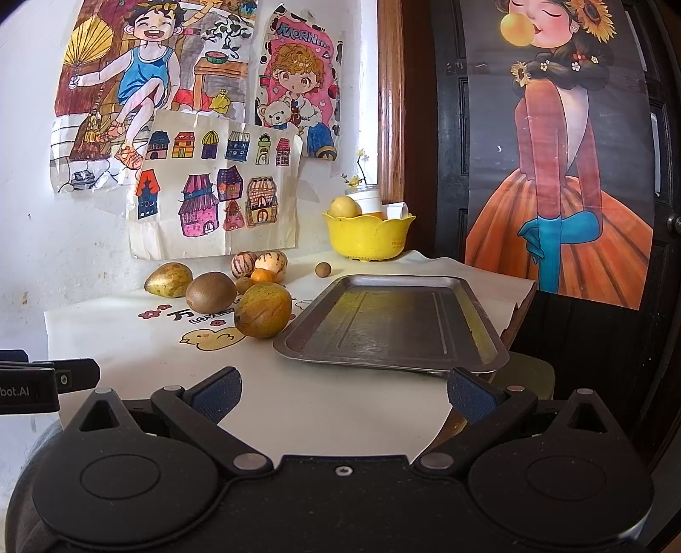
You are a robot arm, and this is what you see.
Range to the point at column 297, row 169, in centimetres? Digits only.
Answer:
66.5
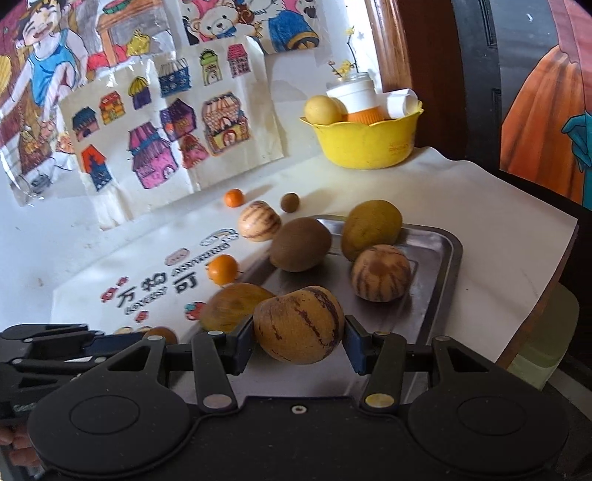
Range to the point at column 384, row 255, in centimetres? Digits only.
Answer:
21.3
